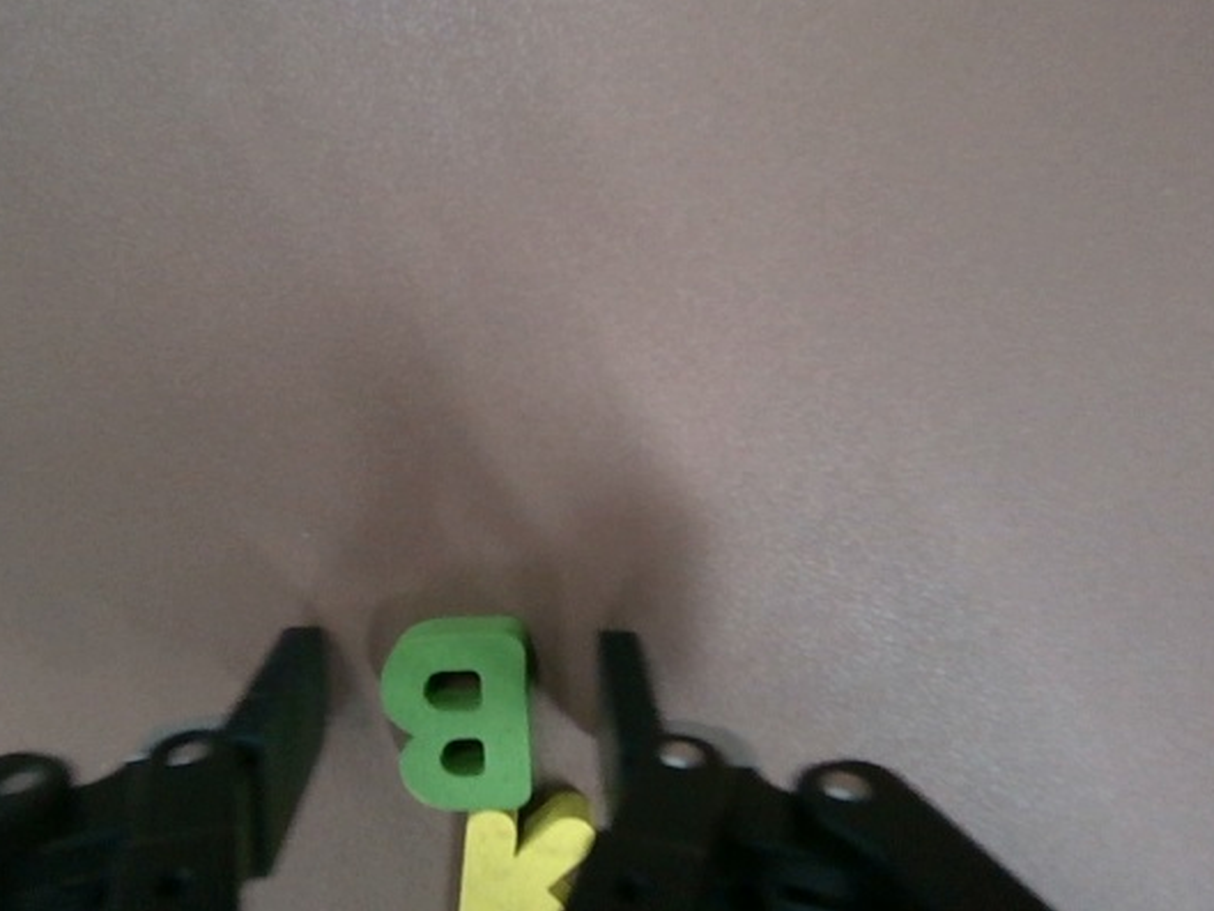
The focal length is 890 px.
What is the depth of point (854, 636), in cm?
15.2
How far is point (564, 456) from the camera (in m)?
0.152
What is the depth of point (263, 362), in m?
0.153
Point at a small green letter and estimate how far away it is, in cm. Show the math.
Position in the image: (454, 677)
Opposite edges: (452, 621), (460, 811)
Span in the image = √((460 - 452)² + (811 - 621)²) = 190 px
Actual span ≈ 3.2 cm
Depth = focal length · actual span / span in the image = 890 · 3.2 / 190 = 15.0 cm
